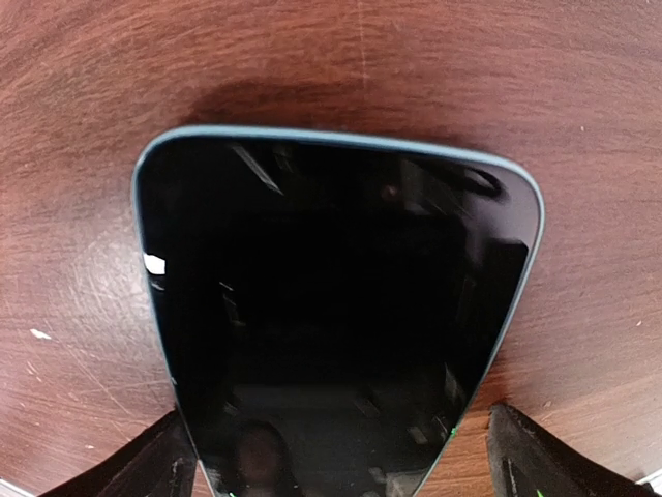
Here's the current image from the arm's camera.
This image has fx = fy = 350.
<question>What's the z-distance of the spot at pixel (341,401) from the camera?</question>
<answer>0.077 m</answer>
<question>What's the z-distance of the spot at pixel (91,242) from the camera?</question>
<answer>0.066 m</answer>
<question>What's the z-distance of the spot at pixel (598,218) from the camera?</question>
<answer>0.064 m</answer>
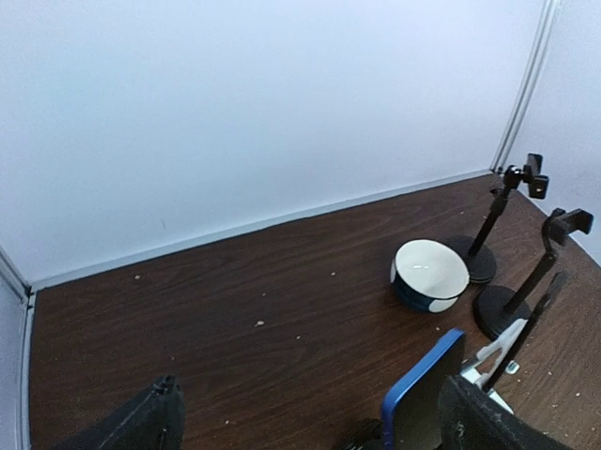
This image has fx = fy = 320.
<question>What's the z-distance of the spot at pixel (96,297) from the camera?</question>
<answer>0.409 m</answer>
<question>What's the z-distance of the spot at pixel (375,235) from the camera?</question>
<answer>0.553 m</answer>
<question>What's the z-distance of the spot at pixel (175,330) from the camera?</question>
<answer>0.390 m</answer>
